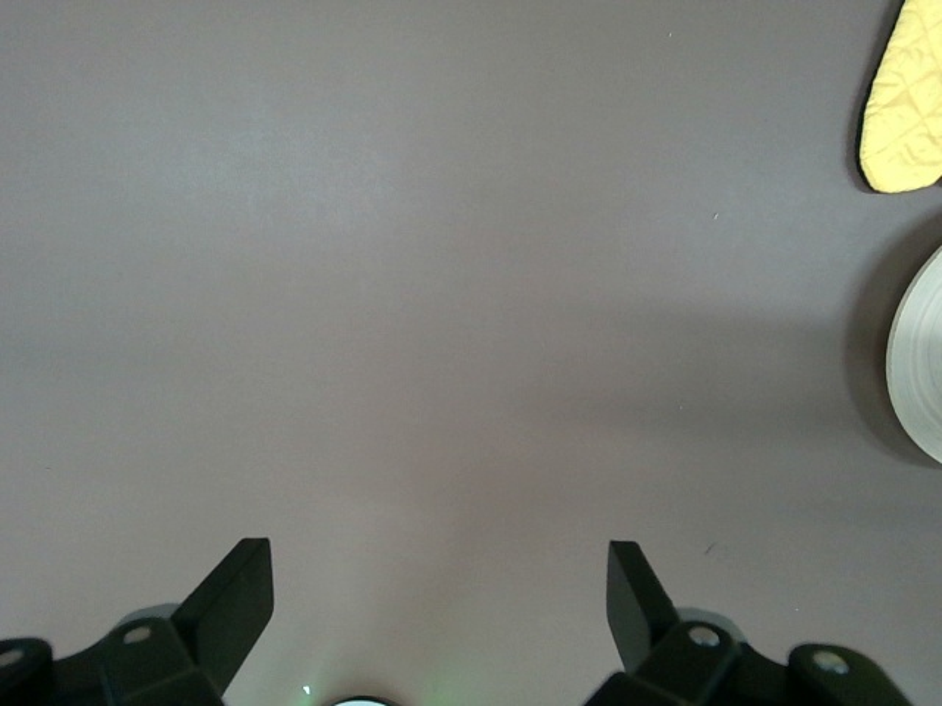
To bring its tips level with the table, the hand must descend 454 millimeters.
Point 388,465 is 0 millimeters above the table.
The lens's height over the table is 602 millimeters.
